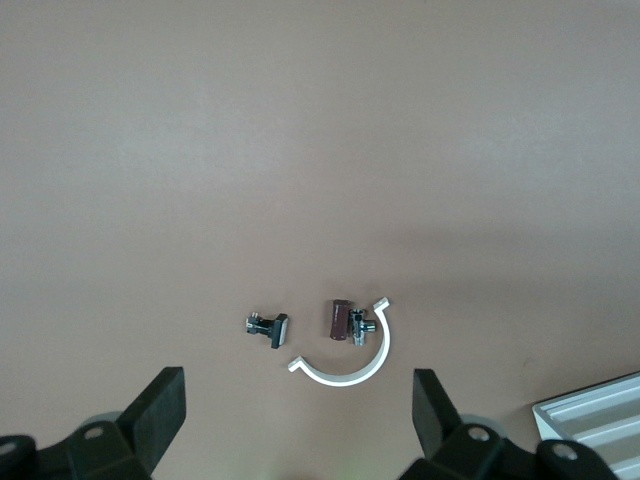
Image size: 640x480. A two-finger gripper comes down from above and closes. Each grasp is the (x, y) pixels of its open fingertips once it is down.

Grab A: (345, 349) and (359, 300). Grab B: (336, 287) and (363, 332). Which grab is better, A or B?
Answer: A

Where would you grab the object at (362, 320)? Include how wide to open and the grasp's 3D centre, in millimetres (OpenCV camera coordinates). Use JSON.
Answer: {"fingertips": [[344, 343], [359, 303]], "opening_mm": 72, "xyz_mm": [48, 131, 642]}

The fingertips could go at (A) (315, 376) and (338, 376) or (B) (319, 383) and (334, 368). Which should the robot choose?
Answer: B

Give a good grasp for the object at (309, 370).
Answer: [[349, 364], [353, 389]]

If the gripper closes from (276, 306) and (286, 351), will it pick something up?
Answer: Yes

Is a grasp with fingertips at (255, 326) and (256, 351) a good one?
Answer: No

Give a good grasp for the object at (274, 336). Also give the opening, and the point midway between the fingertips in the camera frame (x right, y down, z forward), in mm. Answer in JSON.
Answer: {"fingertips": [[261, 345], [285, 301]], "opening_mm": 88, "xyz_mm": [-82, 131, 641]}

